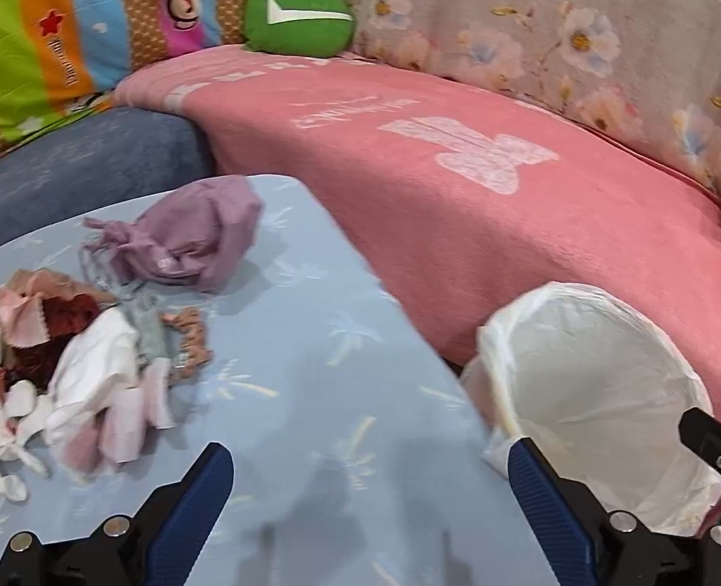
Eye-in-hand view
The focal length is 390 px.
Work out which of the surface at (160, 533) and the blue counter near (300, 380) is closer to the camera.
The surface at (160, 533)
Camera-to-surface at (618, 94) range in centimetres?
68.7 cm
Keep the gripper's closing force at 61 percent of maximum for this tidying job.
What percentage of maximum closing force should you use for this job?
61 percent
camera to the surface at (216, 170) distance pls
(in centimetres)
73.3 cm
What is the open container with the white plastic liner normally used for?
It is normally used for collecting trash.
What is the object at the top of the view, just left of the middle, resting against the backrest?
It is a green cushion with a white mark on it.
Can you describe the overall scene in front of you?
A table with a light blue patterned cover holds a pile of small fabric items and a purple cloth pouch. Behind it is a seat draped in a pink blanket, with colorful and floral fabrics further back. A lined bin stands beside the table, and your two gripper fingers show at the bottom.
